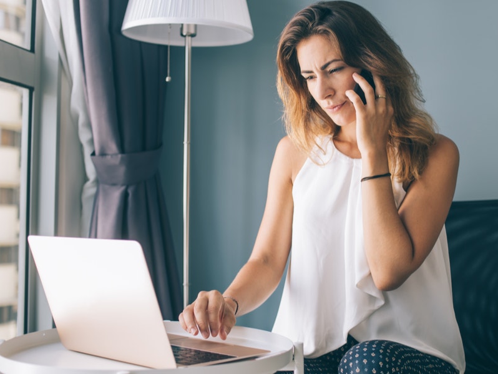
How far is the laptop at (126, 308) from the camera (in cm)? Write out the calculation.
Edges: (28, 237), (267, 351)
True span: about 34.5 cm
Span in the image = sqrt((267 - 28)^2 + (351 - 237)^2) = 265 px
Focal length: about 640 px
Distance = focal length * true span / span in the image = 640 * 34.5 / 265 = 83.3 cm
